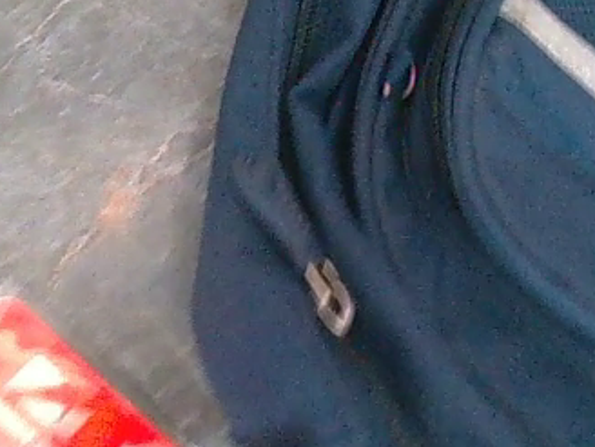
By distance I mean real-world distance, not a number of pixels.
1. how far is it the spot at (349,253) to the spot at (267,358)
31 mm.
2. how far is it the spot at (321,151) to the spot at (73,220)
93 mm.
3. how far is it the spot at (66,320) to the spot at (338,435)
104 mm.
4. What's the camera's distance to the spot at (321,151)?
174 mm.
5. Say which is more distant from the camera: the spot at (66,320) or the spot at (338,435).
The spot at (66,320).
6. Please tell me the depth of the spot at (349,253) as seen from the camera.
169 mm.
7. depth of the spot at (73,220)
227 mm.
8. camera-to-spot at (58,80) minus camera-to-spot at (267,358)?
64 mm.
